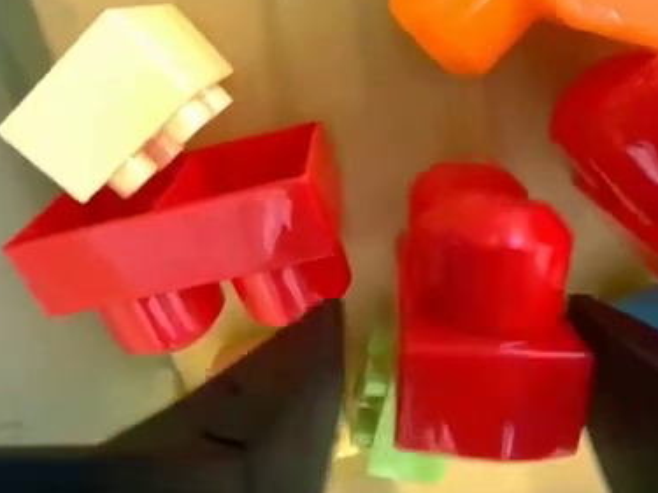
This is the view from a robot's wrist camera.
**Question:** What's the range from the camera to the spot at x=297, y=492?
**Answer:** Roughly 3.1 inches.

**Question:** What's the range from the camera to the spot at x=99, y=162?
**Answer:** Roughly 4.5 inches.

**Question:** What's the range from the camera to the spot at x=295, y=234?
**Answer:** Roughly 4.5 inches.

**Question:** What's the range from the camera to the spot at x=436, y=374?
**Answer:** Roughly 3.4 inches.

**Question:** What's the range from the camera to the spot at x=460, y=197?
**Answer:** Roughly 3.8 inches.

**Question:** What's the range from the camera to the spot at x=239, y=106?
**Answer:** Roughly 5.4 inches.

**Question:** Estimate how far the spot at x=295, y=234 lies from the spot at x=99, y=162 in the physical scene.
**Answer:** Roughly 1.5 inches.

